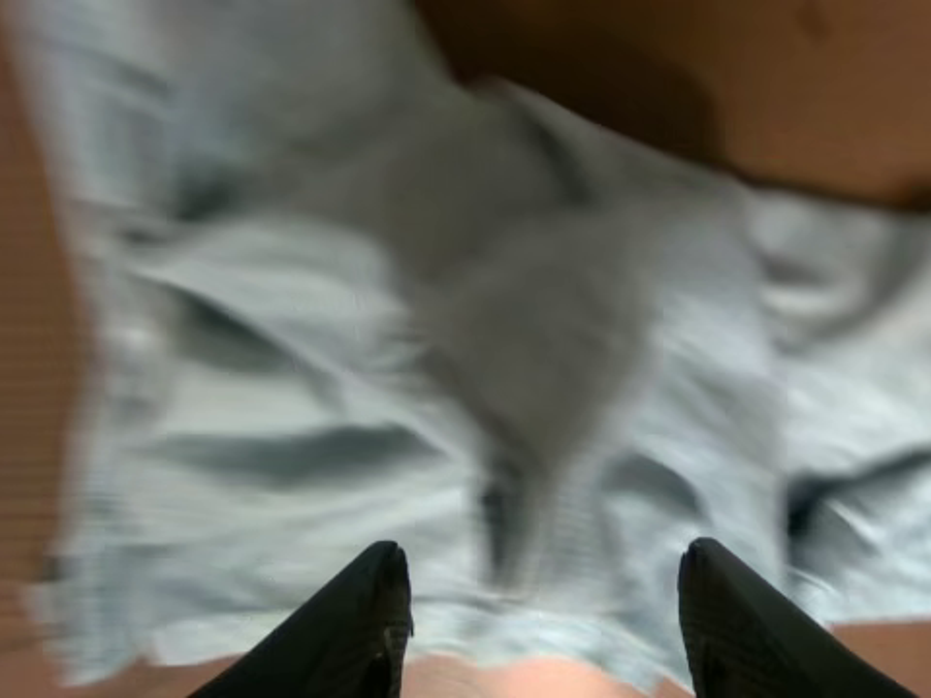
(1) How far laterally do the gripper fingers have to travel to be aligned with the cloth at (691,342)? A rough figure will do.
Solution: 3 cm to the right
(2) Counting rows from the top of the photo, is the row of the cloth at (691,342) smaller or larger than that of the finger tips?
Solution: smaller
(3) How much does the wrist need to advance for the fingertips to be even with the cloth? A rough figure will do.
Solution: 6 cm
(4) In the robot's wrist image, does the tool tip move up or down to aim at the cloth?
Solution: up
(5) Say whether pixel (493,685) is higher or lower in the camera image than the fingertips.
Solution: lower
